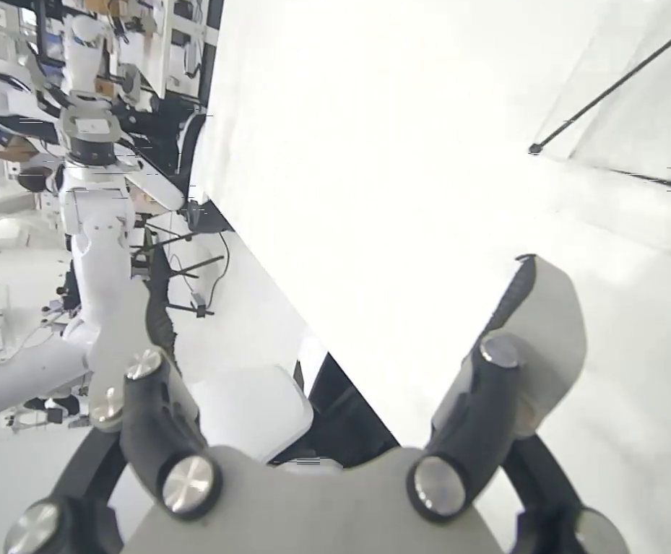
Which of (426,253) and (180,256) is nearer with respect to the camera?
(426,253)

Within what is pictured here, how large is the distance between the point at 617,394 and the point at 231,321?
2.536 meters

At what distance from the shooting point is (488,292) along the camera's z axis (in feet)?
0.733

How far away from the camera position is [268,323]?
6.651 ft

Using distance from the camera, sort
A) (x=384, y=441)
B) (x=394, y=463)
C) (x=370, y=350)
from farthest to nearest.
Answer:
(x=384, y=441) > (x=370, y=350) > (x=394, y=463)

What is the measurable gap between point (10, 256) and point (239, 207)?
17.711 ft

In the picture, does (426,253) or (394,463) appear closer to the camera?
(394,463)

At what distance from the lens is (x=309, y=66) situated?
0.370m

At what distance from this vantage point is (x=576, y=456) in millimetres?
188

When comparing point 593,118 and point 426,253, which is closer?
point 593,118

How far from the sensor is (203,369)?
10.414 feet

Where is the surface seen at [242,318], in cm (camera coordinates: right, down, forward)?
(-64.8, 28.3, 234.2)

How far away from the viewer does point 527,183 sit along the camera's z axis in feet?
0.660

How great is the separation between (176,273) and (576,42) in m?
2.990

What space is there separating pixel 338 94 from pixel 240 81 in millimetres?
280

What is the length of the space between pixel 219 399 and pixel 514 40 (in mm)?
574

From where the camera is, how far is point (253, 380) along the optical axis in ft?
1.958

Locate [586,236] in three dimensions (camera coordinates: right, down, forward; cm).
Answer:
(13.8, -2.3, 18.0)

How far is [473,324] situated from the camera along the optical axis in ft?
0.761

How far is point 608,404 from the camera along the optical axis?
17.7 centimetres

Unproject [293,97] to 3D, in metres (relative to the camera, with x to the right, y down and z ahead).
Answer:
(-0.050, -0.230, 0.400)

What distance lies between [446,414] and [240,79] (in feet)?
1.987

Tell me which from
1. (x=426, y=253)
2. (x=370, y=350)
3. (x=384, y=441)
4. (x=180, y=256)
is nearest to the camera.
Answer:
(x=426, y=253)
